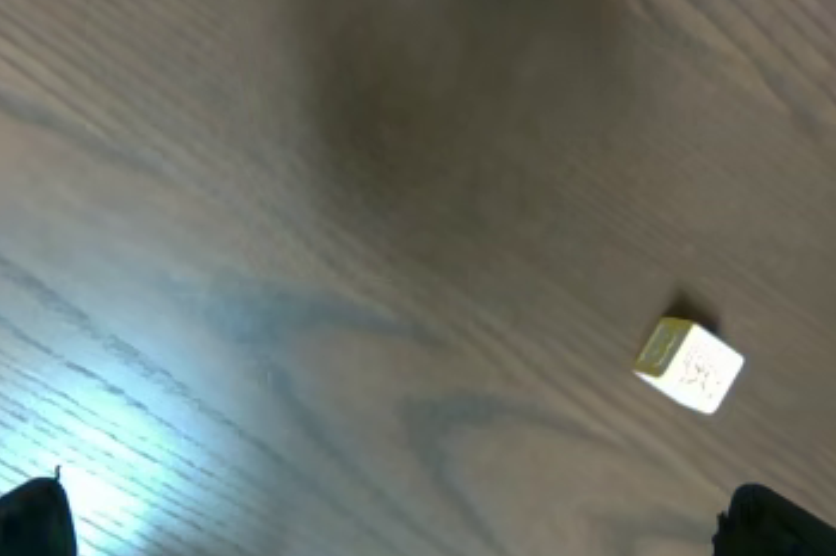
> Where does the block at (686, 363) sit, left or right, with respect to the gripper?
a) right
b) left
a
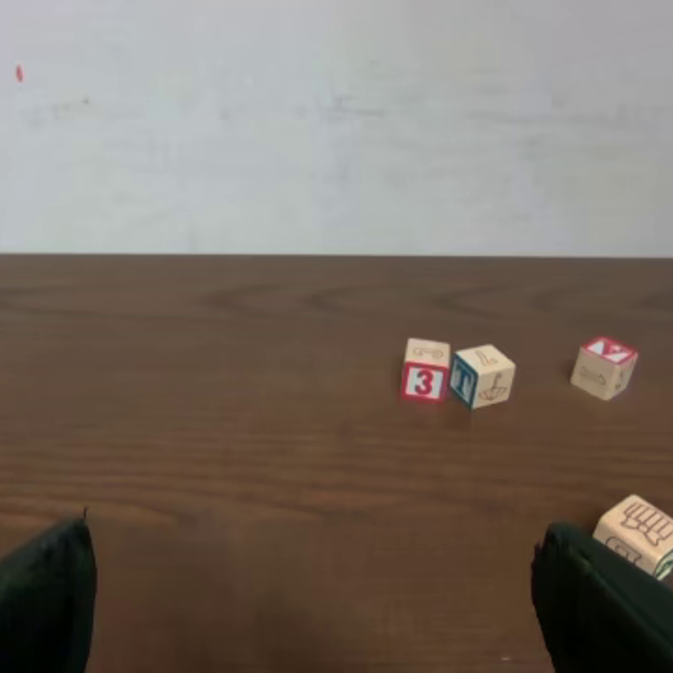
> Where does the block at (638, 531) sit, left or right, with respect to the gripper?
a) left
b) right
b
